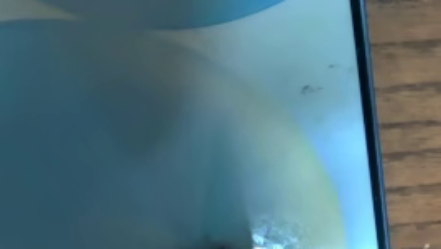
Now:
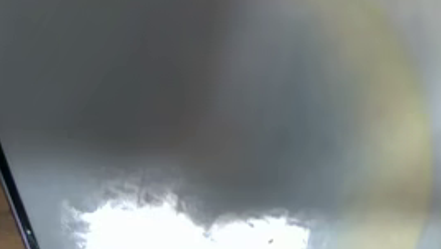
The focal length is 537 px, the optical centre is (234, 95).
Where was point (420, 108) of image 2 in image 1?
[330, 192]
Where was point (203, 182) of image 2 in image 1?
out of view
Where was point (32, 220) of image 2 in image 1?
out of view
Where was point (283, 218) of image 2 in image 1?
out of view
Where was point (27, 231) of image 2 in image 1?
out of view
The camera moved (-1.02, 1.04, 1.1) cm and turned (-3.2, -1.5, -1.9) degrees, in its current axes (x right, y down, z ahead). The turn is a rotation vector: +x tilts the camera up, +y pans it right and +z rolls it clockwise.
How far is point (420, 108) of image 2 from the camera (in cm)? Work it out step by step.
In image 1: (330, 192)
Lens distortion: small
Without the rotation = (330, 192) rotated by (3.2, 1.5, 1.9) degrees = (341, 165)
Disparity in x = 341 - 420 = -79 px
Pixels from centre = 341 - 234 = 107 px
Depth = (focal length · move right - pixels from centre · move ahead) / disparity = (537 · (-1.02) - 107 · 1.1) / (-79) = (-547.74 - 117.7) / (-79) = -665.44 / (-79) = 8.4 cm
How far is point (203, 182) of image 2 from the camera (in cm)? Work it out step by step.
In image 1: out of view, so can't triangulate
Depth by eye ≈ 8.6 cm
